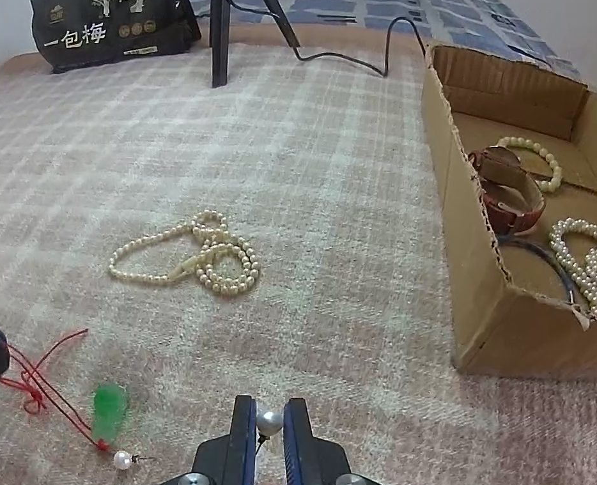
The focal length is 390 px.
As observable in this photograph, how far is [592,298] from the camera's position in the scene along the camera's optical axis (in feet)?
0.569

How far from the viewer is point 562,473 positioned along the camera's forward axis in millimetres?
126

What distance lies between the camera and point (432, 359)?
0.558 feet

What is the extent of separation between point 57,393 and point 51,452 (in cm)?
3.0

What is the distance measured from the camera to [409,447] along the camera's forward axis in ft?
0.468

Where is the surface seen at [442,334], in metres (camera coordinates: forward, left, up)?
(0.179, -0.071, -0.043)

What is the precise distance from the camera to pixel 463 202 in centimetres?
17.4

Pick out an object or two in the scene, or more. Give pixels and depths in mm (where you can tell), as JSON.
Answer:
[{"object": "pearl earring", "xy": [123, 459], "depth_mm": 135}, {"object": "green pendant", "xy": [108, 403], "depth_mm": 155}, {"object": "loose pearl necklace", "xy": [195, 256]}, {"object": "cardboard box", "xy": [515, 332], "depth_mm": 132}, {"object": "black printed bag", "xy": [108, 9], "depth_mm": 411}]

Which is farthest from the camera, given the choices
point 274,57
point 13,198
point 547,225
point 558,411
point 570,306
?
point 274,57

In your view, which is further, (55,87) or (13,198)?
(55,87)

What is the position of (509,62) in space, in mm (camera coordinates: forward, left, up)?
(283, -184, 163)

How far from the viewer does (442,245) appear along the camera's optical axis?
216 mm

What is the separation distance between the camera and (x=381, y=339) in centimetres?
17.7

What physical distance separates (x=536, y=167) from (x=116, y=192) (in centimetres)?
31.5

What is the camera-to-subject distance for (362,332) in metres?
0.180

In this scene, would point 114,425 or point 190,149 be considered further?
point 190,149

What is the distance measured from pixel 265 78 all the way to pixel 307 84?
44 mm

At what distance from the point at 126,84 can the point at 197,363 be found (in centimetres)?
36.0
